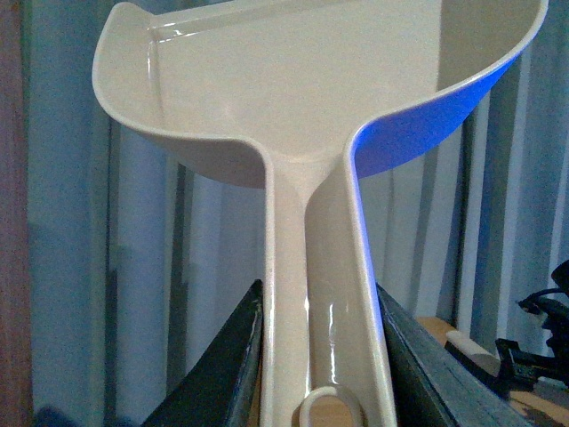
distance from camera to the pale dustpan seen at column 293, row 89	20.3cm
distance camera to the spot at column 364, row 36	20.3cm
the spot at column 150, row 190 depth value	63.5cm
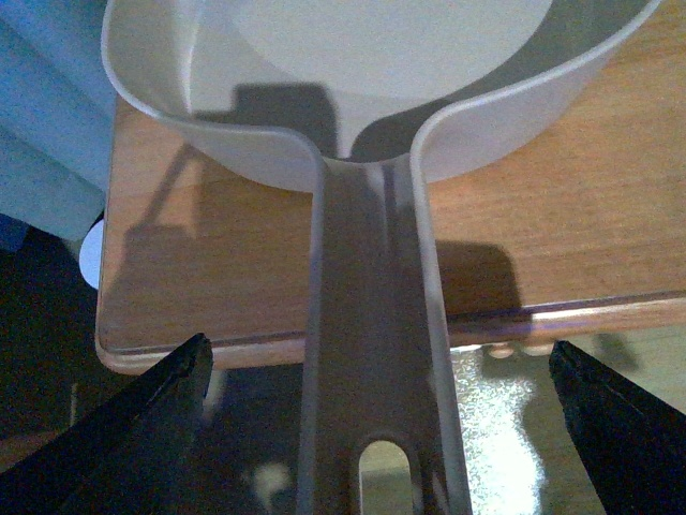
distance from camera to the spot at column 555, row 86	11.7cm
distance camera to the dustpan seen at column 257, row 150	13.8cm
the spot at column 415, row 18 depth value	19.8cm
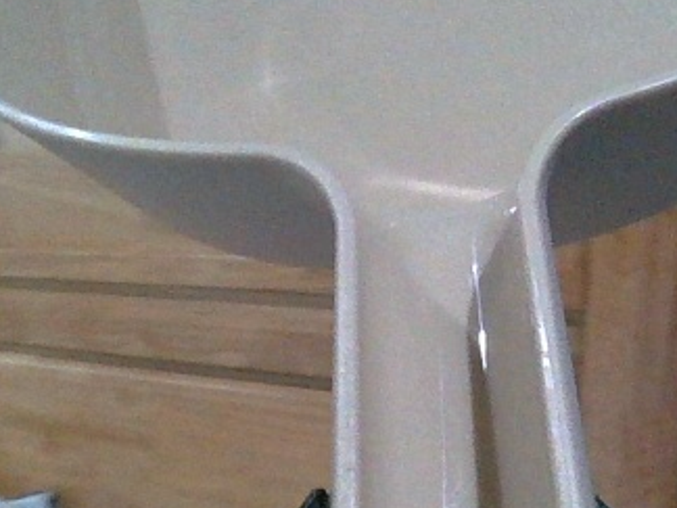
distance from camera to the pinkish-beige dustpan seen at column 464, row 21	20.9cm
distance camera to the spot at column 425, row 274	12.4cm
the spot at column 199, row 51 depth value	23.5cm
